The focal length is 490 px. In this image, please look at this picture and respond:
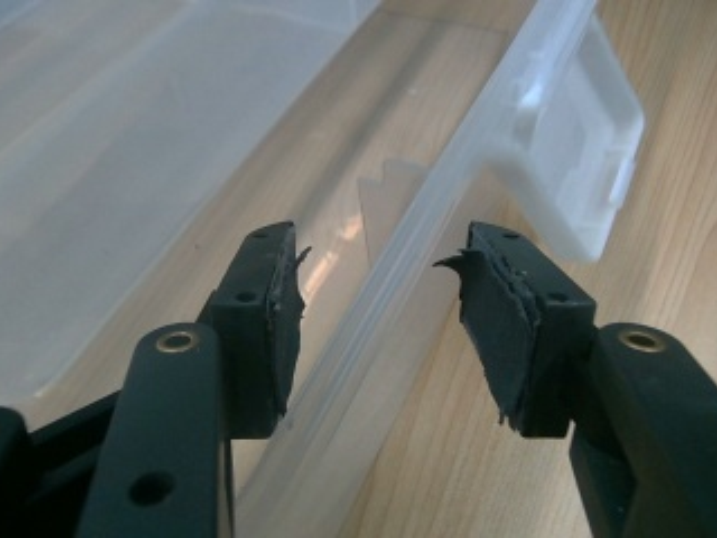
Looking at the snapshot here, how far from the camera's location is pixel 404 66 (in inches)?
11.13

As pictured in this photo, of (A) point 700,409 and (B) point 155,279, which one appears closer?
(A) point 700,409

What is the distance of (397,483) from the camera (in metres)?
0.16

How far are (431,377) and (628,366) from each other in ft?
0.38

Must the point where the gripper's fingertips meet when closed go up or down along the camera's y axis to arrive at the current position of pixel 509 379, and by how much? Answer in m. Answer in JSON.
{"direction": "down", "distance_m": 0.024}

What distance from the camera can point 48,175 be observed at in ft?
0.85

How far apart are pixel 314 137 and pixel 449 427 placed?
0.16m

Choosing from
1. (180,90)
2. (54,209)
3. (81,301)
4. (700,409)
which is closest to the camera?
(700,409)

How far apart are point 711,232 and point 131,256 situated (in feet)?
0.83

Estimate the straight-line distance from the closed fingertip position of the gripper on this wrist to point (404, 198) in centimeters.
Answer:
12.3

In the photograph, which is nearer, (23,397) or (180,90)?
(23,397)

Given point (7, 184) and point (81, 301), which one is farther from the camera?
point (7, 184)

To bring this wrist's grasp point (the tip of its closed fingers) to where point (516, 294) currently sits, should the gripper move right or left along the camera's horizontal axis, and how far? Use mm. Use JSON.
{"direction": "right", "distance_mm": 25}

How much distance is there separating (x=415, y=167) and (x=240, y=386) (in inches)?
7.01

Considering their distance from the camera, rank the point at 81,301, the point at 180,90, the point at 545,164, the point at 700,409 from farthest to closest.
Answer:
the point at 180,90 → the point at 81,301 → the point at 545,164 → the point at 700,409

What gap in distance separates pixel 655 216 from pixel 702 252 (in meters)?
0.02

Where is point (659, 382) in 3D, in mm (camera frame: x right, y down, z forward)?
(40, 15, 66)

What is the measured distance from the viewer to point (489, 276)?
9.4 centimetres

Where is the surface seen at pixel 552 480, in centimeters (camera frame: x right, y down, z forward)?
(6.3, 6.9, 15.8)

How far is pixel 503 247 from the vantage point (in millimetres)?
95

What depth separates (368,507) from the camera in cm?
15.8

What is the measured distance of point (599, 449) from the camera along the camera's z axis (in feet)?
0.24

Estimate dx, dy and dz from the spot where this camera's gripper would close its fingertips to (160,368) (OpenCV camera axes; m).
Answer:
(-0.030, 0.019, -0.040)

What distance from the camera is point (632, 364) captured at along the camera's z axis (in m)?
0.07

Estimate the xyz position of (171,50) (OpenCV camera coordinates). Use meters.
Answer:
(-0.122, -0.142, 0.313)

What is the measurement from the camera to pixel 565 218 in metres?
0.14

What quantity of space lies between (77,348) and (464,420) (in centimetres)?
15.9
